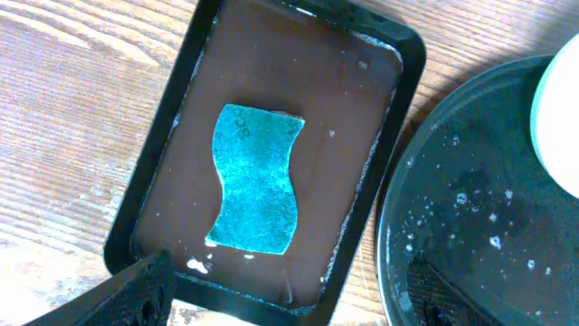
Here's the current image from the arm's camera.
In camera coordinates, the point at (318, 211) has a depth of 0.268 meters.
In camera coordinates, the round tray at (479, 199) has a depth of 0.284 meters.
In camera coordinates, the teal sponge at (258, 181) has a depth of 0.261 meters.
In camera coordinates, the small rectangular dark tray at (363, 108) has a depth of 0.270 meters.
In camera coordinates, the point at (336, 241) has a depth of 0.270 meters.
